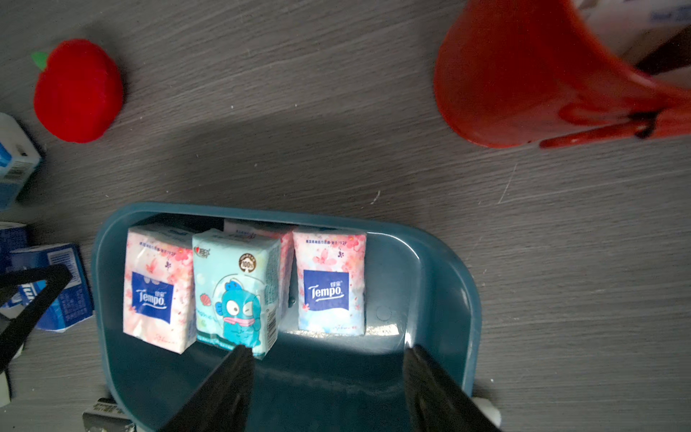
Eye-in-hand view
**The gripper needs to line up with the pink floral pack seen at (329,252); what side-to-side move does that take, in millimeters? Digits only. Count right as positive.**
-6

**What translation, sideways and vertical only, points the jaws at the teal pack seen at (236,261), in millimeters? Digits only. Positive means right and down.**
[-60, -2]

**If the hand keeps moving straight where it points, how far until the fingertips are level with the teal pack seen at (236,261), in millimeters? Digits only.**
54

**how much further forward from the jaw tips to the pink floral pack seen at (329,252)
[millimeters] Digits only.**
75

